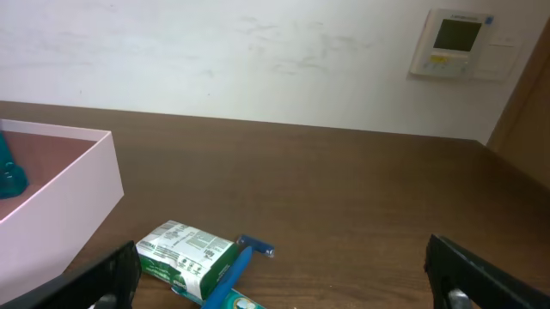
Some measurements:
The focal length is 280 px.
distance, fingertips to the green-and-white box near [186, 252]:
0.18 meters.
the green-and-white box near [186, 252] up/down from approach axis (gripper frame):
Down 0.12 meters.
